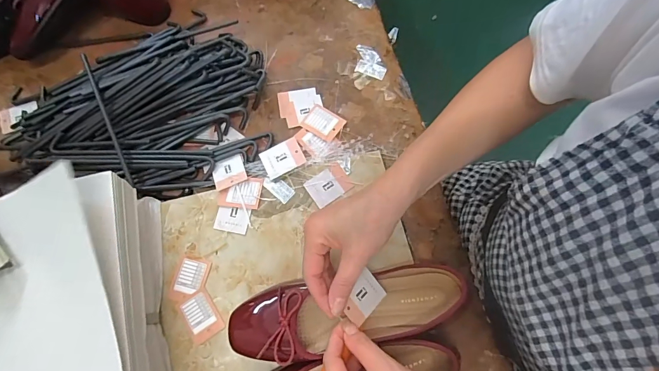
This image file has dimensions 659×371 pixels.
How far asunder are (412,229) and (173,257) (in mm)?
280

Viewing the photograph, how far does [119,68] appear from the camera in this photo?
0.476m

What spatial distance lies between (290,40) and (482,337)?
45.8cm

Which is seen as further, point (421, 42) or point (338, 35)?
point (421, 42)

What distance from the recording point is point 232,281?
406mm

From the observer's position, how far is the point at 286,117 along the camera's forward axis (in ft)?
1.561

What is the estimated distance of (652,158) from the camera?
7.54 inches

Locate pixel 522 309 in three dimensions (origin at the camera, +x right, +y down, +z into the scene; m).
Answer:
(0.151, 0.096, 0.280)

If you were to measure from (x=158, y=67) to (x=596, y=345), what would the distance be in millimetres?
520

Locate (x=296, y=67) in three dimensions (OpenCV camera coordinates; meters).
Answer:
(-0.046, -0.165, 0.500)

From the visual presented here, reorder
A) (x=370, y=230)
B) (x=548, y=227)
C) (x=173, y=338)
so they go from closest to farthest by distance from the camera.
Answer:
(x=548, y=227)
(x=370, y=230)
(x=173, y=338)

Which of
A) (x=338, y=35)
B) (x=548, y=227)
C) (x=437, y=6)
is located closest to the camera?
(x=548, y=227)

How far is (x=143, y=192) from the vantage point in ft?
1.420

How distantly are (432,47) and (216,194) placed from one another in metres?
1.387

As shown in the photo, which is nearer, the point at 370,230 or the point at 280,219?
the point at 370,230

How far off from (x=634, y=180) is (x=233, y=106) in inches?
16.23

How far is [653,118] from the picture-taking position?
18.9 cm

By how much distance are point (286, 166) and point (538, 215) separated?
0.271m

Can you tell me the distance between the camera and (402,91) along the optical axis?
1.598ft

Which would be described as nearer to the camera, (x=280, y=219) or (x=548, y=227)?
(x=548, y=227)

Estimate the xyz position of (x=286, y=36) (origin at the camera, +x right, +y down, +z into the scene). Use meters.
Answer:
(-0.063, -0.220, 0.531)

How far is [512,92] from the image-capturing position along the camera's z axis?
1.125ft

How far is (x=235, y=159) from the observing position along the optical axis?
1.478 feet
